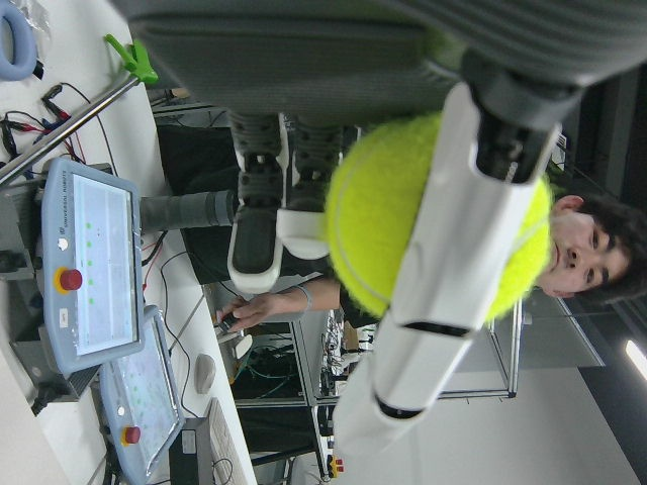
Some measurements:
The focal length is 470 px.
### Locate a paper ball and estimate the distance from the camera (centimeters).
There isn't a paper ball in this view.

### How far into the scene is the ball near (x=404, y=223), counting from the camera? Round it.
10 cm.

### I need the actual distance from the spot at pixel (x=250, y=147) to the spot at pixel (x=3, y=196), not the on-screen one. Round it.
53 cm.

